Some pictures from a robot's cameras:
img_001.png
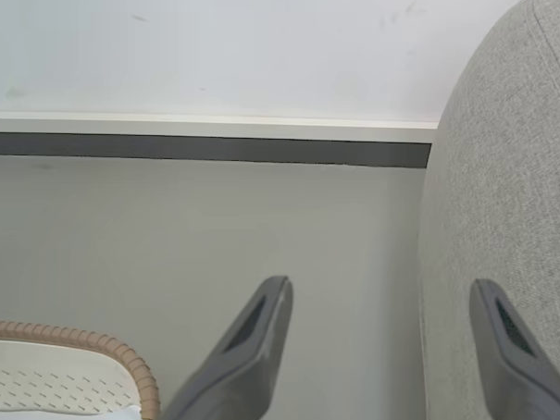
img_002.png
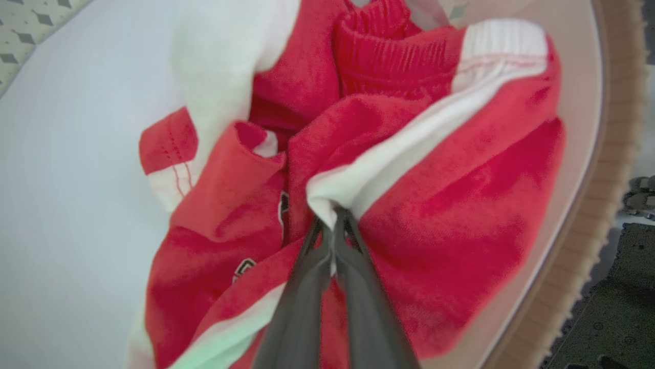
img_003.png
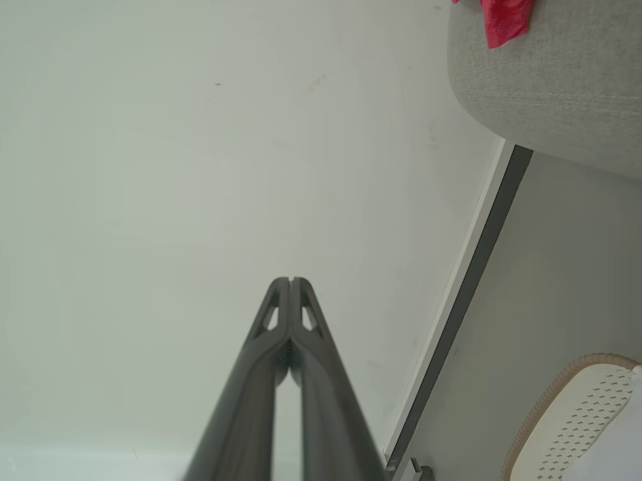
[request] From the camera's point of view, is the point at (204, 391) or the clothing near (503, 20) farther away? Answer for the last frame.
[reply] the point at (204, 391)
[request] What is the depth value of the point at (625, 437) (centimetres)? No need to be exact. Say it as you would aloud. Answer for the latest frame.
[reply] thirty-nine centimetres
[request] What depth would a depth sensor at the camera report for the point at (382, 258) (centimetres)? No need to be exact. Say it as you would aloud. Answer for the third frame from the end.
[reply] fifty-three centimetres
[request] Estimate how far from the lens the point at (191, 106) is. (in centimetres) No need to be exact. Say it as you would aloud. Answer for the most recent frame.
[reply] fifty-six centimetres
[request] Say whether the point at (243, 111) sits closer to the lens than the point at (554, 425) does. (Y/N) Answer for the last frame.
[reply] N
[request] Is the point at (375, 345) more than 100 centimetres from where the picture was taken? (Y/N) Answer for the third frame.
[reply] N
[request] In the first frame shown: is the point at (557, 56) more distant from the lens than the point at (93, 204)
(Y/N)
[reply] N
